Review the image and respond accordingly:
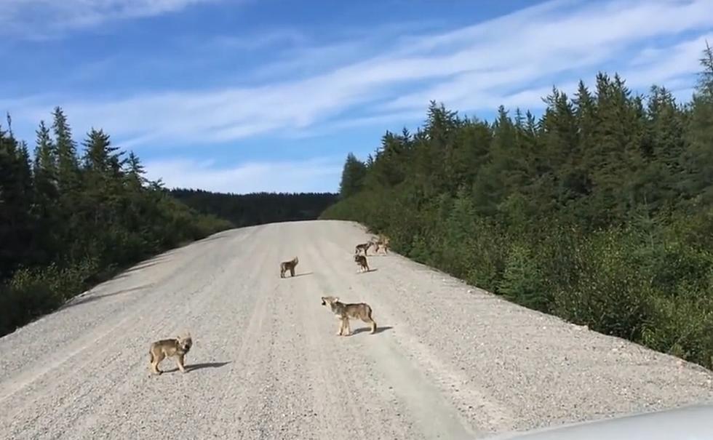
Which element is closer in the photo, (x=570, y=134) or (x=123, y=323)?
(x=123, y=323)

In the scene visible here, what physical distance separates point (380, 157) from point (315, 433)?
57.9 meters

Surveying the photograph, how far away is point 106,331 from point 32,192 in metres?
19.9

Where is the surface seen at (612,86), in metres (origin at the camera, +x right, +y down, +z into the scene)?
(12.31, -6.41, 37.28)

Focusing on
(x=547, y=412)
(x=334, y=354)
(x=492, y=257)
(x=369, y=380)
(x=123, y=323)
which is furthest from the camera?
(x=492, y=257)

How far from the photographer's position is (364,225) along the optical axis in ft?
163

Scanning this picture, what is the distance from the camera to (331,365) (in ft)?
34.8

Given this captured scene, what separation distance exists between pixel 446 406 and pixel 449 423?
24.8 inches

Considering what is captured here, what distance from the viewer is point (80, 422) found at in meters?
8.54

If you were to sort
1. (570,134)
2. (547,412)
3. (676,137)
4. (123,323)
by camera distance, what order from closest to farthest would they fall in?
1. (547,412)
2. (123,323)
3. (676,137)
4. (570,134)

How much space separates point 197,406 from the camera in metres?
8.83

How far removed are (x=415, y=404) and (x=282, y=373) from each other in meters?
2.53

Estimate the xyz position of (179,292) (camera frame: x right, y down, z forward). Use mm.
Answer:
(-4715, 1917, 20609)

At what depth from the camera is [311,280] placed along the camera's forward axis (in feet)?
68.8

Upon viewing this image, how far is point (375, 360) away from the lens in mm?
10750

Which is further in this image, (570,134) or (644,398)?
(570,134)

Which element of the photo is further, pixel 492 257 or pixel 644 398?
pixel 492 257

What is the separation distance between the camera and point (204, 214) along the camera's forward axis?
252 ft

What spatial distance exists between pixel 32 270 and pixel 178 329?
1376cm

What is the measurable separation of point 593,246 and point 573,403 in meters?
12.3

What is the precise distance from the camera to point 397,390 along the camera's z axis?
895cm

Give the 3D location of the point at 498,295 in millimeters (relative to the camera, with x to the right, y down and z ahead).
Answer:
(3229, 1718, 17578)

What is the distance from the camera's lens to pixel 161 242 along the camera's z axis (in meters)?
43.4
